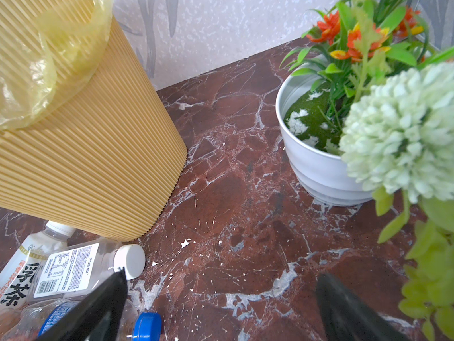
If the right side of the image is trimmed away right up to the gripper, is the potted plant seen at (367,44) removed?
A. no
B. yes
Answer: B
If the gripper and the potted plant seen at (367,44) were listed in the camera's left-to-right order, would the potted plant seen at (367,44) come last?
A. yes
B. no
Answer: A
